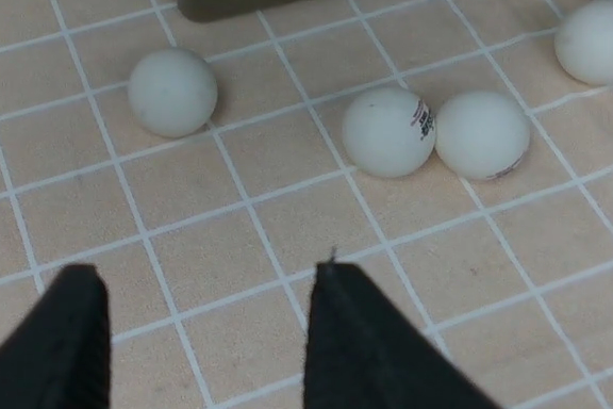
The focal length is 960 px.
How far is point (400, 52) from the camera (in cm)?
47.3
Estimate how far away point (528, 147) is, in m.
0.415
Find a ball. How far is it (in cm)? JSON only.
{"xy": [387, 119], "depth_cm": 40.5}
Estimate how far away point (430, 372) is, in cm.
8.9
